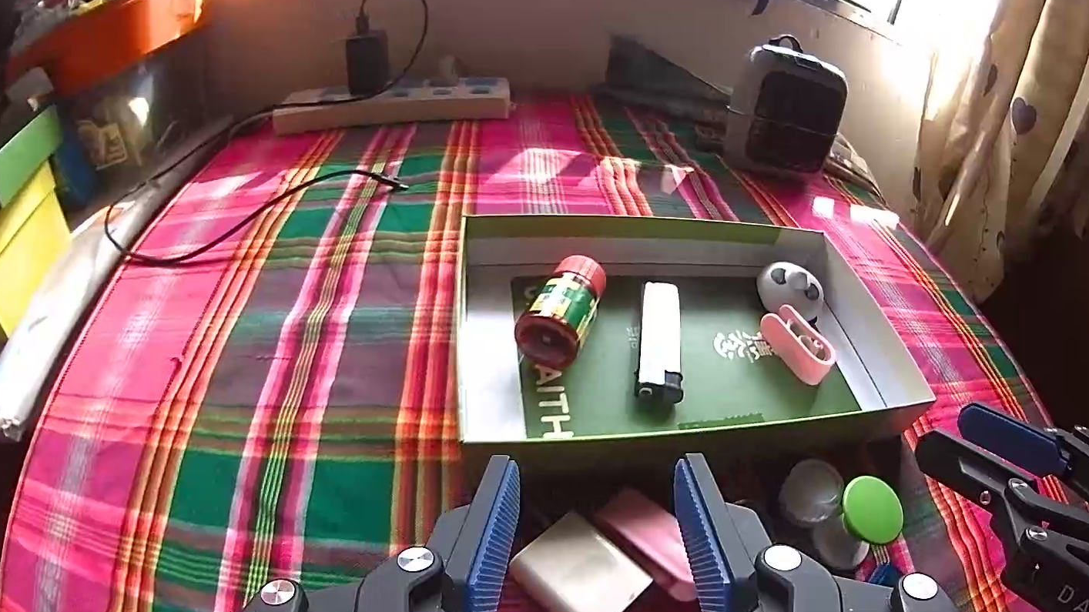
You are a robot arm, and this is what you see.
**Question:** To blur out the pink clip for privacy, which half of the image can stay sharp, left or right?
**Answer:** left

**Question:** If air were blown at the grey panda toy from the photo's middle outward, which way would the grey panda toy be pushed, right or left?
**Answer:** right

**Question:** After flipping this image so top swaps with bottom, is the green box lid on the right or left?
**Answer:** right

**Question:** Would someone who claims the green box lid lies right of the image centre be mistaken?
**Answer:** no

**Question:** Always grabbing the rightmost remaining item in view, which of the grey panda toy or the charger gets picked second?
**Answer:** the charger

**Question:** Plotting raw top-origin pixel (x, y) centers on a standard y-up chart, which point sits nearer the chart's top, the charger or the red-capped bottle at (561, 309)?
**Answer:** the red-capped bottle

